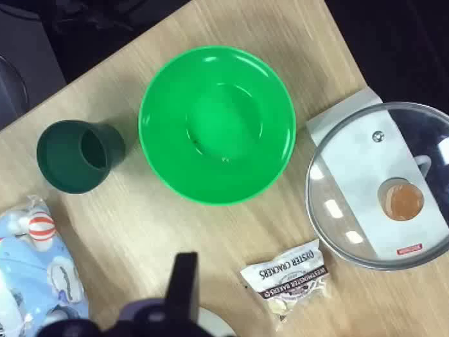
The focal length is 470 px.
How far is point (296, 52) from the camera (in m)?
0.51
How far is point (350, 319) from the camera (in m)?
0.59
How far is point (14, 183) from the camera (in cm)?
57.9
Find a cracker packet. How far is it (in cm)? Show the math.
Pixel: (288, 278)
Edge pixels: (258, 296), (327, 268)
Apparent size = sqrt((327 - 258)**2 + (296 - 268)**2) = 74 px
True size ~ 8.8 cm
Depth = focal length * true size / apparent size = 470 * 8.8 / 74 = 55.9 cm
